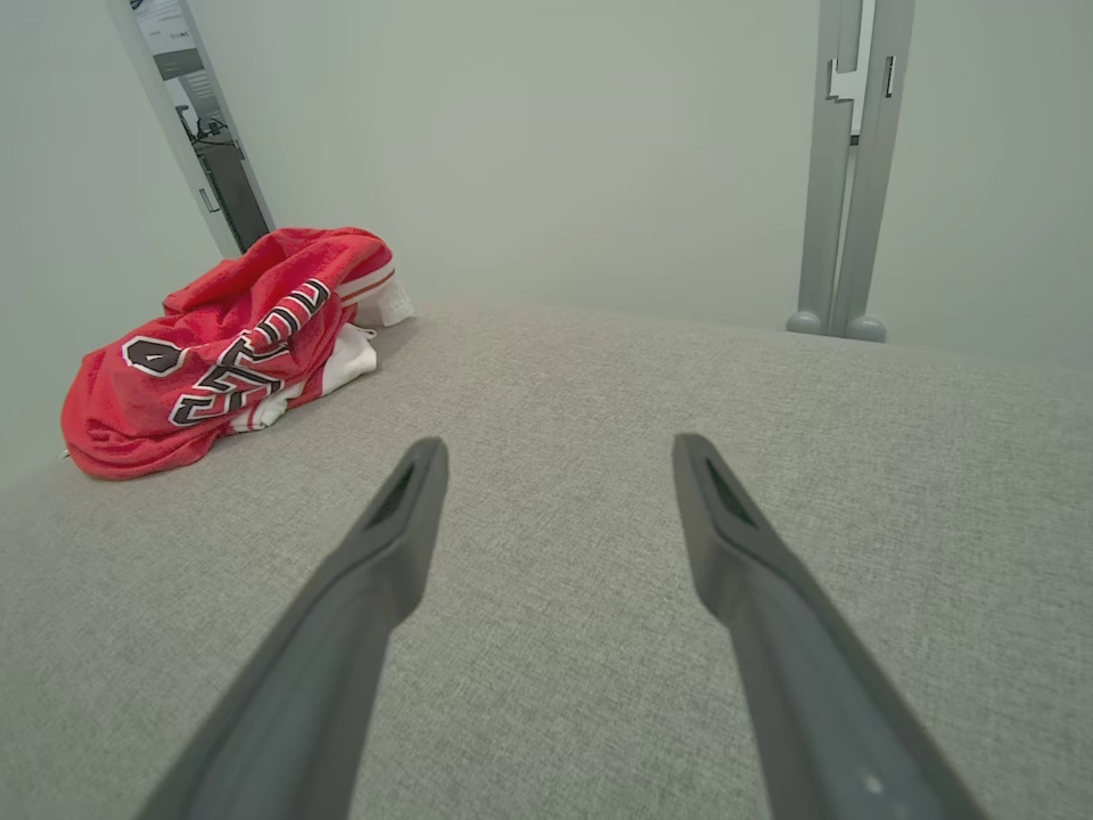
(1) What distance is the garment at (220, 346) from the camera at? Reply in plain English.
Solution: Seen from the camera, the garment at (220, 346) lies at a depth of 34.3 centimetres.
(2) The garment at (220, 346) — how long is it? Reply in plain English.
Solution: At its longest, the garment at (220, 346) measures roughly 25.1 centimetres.
